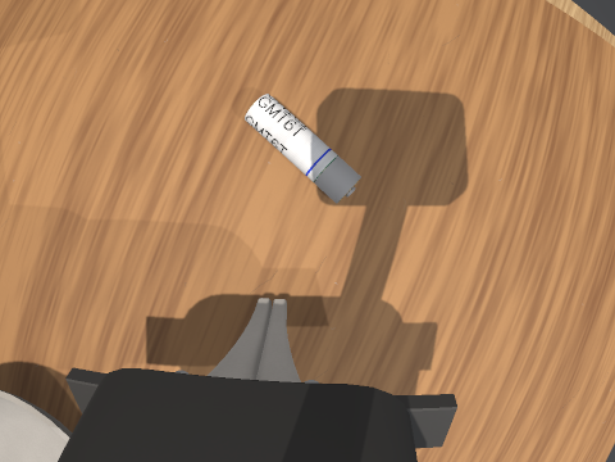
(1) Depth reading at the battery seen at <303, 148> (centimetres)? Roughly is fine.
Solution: Somewhere near 16cm.
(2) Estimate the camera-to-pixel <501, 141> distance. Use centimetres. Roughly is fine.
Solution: Maybe 17cm.
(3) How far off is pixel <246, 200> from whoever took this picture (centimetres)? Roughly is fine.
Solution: The depth is 17cm.
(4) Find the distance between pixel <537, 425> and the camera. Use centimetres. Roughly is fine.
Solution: 17cm from the camera.
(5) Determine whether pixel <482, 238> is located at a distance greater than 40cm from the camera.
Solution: No
